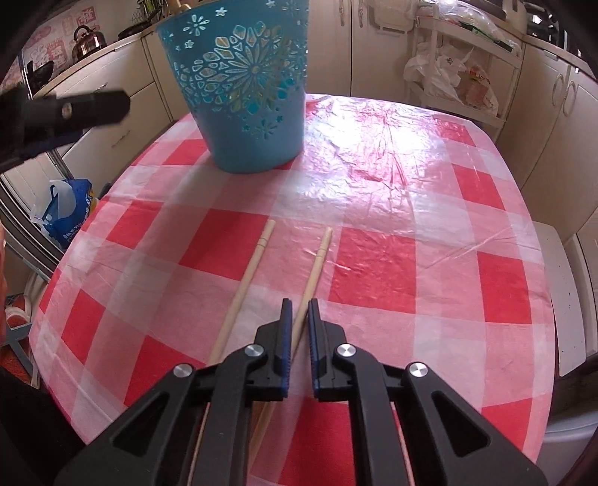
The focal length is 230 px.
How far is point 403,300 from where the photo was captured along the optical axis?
12.8 centimetres

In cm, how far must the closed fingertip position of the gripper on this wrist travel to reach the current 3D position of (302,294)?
1.3

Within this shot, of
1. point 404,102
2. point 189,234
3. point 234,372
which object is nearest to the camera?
point 234,372

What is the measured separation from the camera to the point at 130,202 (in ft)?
0.66

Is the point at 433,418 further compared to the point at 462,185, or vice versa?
the point at 462,185

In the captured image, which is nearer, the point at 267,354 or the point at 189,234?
the point at 267,354

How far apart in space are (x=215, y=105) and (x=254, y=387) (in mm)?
176

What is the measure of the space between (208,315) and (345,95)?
1076 mm

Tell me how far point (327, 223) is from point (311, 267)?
1.48 inches

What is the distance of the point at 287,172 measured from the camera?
0.20 metres

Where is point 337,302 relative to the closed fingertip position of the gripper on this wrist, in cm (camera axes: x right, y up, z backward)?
(2.1, 0.6, -0.3)

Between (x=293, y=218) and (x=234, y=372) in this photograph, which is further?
(x=293, y=218)

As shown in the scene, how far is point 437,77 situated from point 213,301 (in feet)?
2.73

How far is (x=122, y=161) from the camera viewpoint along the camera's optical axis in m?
0.91

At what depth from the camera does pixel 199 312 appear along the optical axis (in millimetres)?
132

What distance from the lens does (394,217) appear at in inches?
6.41

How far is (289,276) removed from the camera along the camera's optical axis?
0.14 m

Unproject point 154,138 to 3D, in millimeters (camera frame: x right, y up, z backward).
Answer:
(-907, 696, -1095)

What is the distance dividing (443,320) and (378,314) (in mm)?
44

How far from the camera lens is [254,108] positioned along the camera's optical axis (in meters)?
0.15

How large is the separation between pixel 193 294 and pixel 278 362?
9.1 centimetres

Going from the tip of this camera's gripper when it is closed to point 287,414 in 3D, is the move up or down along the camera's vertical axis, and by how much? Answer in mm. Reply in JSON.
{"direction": "down", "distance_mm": 49}

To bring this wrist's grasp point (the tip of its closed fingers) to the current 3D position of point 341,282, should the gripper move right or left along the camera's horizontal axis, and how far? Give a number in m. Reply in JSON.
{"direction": "right", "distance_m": 0.024}

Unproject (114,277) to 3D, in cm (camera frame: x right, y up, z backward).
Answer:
(-16.0, -2.3, -14.9)

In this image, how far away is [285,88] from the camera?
14.4 centimetres

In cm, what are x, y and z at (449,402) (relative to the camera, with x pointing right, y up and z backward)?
(4.6, -4.7, -4.8)

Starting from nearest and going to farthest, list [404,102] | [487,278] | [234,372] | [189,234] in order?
1. [234,372]
2. [487,278]
3. [189,234]
4. [404,102]
